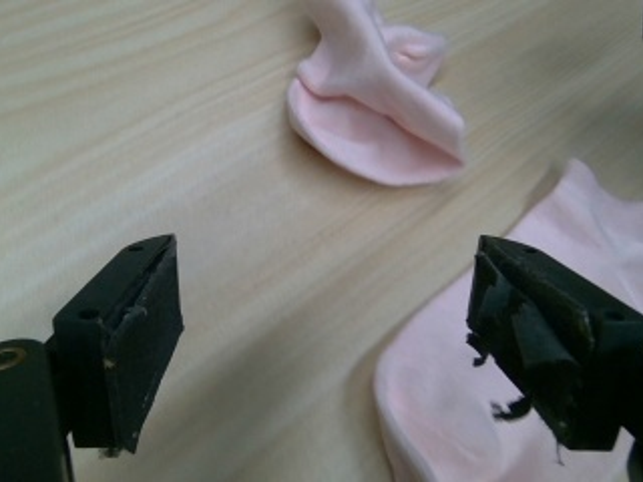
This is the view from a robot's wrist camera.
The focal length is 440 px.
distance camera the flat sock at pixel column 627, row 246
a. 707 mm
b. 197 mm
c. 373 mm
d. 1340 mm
b
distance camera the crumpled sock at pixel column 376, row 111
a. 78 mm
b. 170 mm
b
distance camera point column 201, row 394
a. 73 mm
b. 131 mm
b
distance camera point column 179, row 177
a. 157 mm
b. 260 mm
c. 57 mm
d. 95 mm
a
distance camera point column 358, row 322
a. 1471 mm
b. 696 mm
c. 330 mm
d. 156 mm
d
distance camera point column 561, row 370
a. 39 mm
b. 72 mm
b
